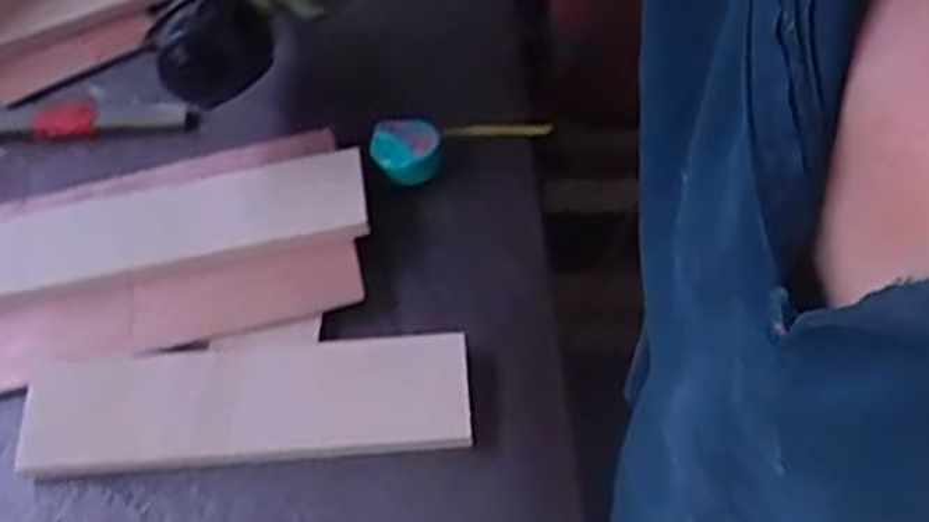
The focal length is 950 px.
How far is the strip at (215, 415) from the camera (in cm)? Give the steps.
Endpoints: (20, 424), (468, 392)
True span ~ 36.3 cm
Span in the image = sqrt((468 - 20)**2 + (424 - 392)**2) = 449 px
Depth = focal length * true span / span in the image = 950 * 36.3 / 449 = 76.8 cm
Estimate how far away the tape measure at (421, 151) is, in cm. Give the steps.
Endpoints: (371, 133), (548, 133)
True span ~ 17.9 cm
Span in the image = 548 - 371 = 177 px
Depth = focal length * true span / span in the image = 950 * 17.9 / 177 = 96.1 cm
